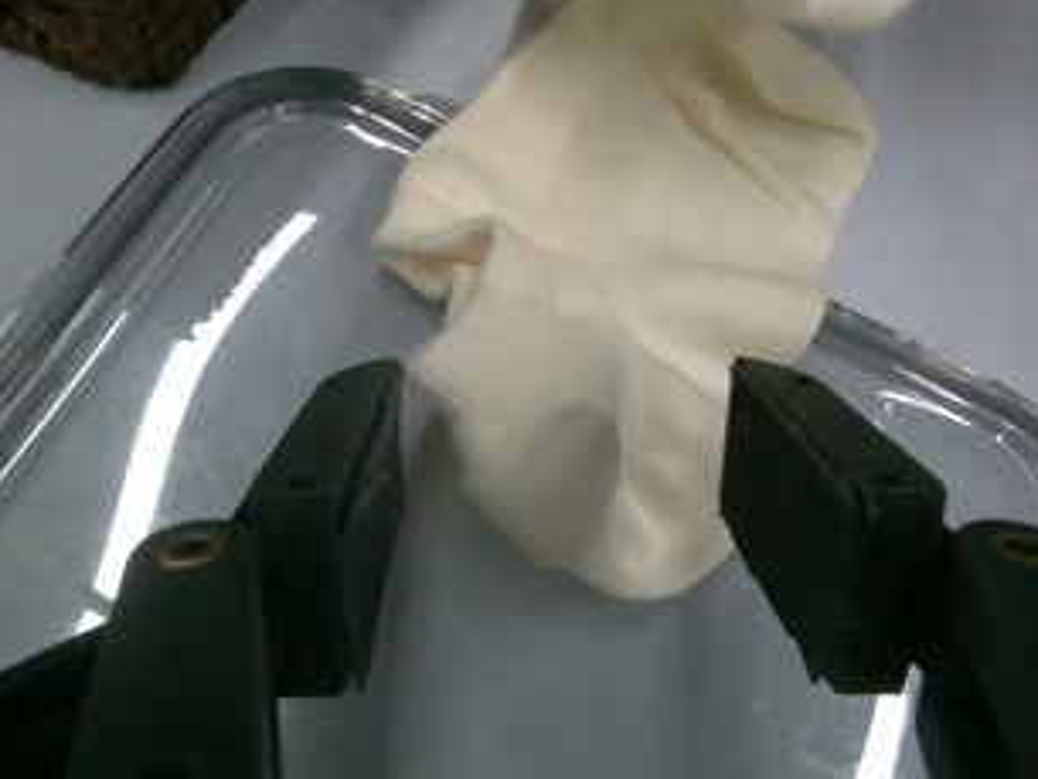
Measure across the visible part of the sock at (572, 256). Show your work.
Real size ≈ 8.0 cm
Edges: (395, 187), (800, 345)
Size in the image = √((800 − 395)² + (345 − 187)²) = 435 px
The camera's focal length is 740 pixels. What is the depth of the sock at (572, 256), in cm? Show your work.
Distance = focal length × real size ÷ size in the image = 740 × 8.0 ÷ 435 = 13.6 cm
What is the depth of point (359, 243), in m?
0.143
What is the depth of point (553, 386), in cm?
9.9
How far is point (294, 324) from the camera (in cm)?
13.3
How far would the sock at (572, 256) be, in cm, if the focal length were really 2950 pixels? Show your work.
Distance = focal length × real size ÷ size in the image = 2950 × 8.0 ÷ 435 = 54.3 cm
